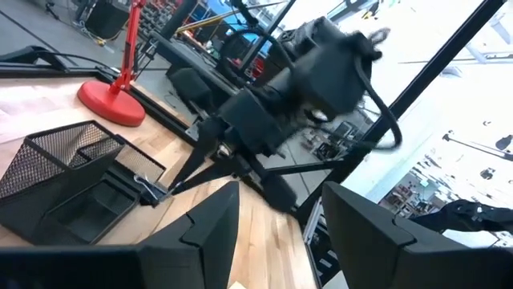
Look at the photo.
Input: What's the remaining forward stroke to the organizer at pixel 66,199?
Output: 0.185 metres
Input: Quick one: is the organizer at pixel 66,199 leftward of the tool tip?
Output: Yes
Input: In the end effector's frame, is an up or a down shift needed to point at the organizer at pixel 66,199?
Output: Down
